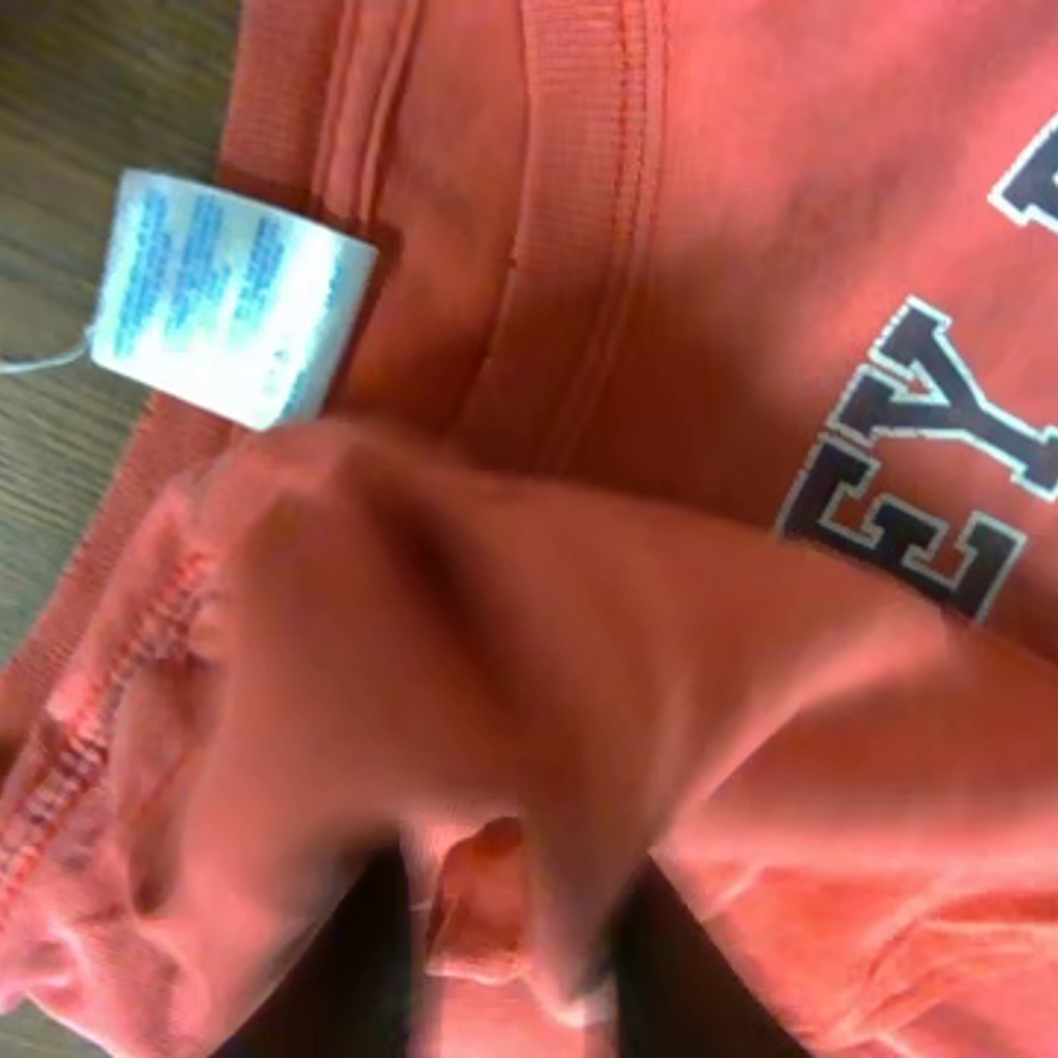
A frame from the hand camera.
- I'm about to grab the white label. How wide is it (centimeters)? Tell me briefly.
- The real width of the white label is roughly 3.7 centimetres.
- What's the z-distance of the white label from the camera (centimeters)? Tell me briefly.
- The distance from the camera to the white label is 14.3 centimetres.
